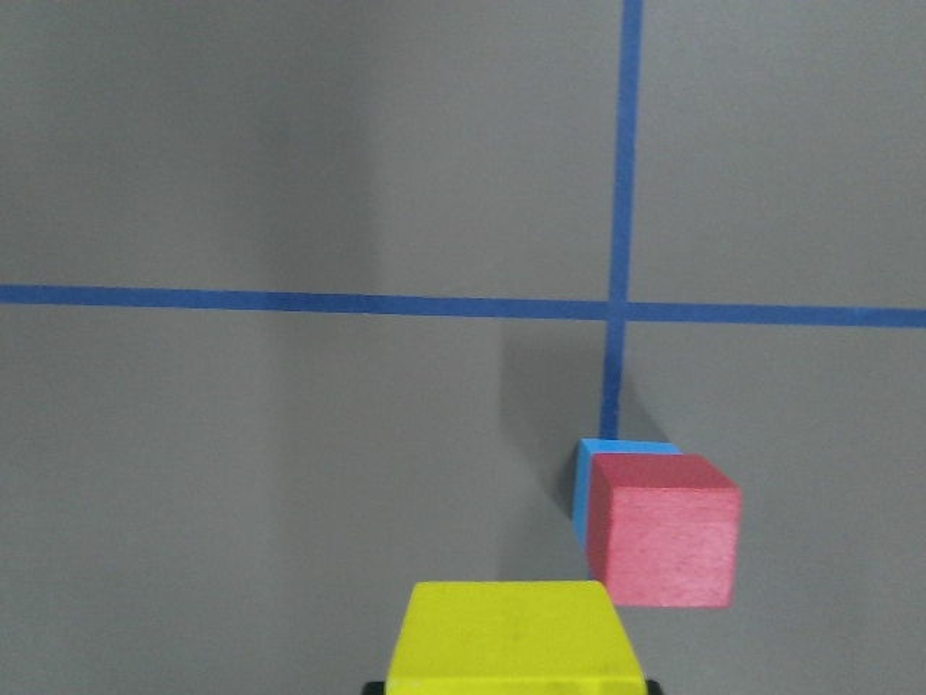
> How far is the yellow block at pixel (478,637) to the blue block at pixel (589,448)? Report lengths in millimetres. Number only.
208
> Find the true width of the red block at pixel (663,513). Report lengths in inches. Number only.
2.4
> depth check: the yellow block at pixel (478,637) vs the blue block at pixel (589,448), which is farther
blue block
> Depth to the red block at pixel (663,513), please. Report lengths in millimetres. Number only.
271
